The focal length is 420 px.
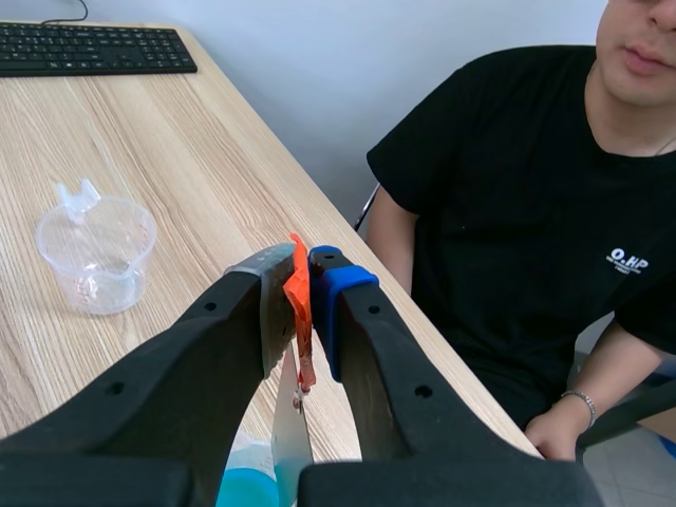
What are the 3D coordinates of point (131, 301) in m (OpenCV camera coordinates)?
(-0.215, 0.051, 0.414)

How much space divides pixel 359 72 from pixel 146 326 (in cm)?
63.9

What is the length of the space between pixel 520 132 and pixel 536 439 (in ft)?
1.47

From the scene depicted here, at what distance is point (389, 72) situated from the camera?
0.82 metres

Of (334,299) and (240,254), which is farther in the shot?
(240,254)

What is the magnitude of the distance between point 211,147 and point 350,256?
0.26 m

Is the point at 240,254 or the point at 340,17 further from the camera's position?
the point at 340,17

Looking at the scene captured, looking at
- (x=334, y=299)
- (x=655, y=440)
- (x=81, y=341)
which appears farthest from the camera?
(x=655, y=440)

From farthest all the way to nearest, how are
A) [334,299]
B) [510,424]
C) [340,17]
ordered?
[340,17]
[510,424]
[334,299]

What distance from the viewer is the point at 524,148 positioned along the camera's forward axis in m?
0.56

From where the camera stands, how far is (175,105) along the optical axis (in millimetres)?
642

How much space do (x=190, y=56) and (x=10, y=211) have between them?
0.41 m

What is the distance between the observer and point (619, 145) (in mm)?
503

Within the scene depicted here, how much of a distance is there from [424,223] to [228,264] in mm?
359

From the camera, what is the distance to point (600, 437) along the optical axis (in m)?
1.12

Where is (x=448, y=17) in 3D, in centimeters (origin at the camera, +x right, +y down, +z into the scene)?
(18.6, -42.0, 73.5)

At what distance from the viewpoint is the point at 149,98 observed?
63.1cm

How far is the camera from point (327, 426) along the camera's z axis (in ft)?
1.34

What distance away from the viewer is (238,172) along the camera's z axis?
0.59m

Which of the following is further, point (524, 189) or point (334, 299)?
point (524, 189)

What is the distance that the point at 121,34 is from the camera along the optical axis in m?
0.68

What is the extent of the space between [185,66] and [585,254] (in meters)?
0.69

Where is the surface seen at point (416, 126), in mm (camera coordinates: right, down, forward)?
(113, -196, 647)
